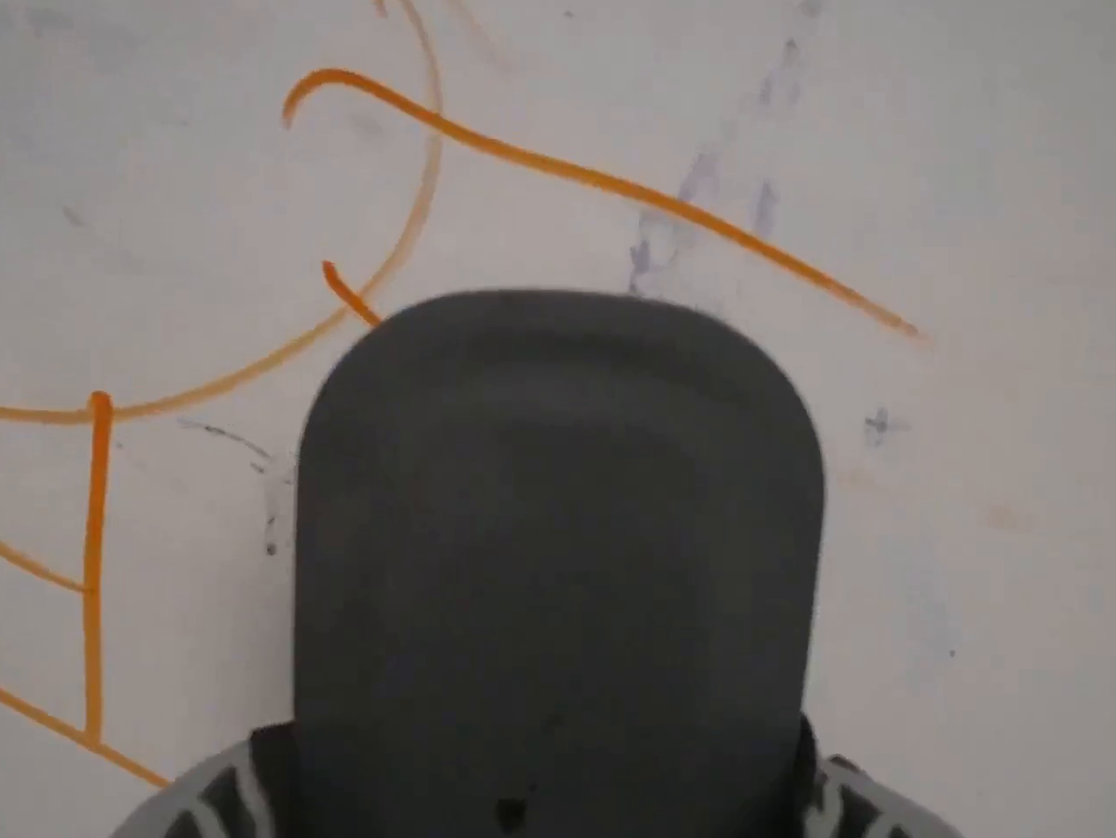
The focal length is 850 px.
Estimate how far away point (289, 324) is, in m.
0.115
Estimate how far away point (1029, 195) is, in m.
0.104
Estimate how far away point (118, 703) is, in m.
0.127
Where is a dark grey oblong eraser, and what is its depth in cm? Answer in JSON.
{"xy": [558, 495], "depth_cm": 9.1}
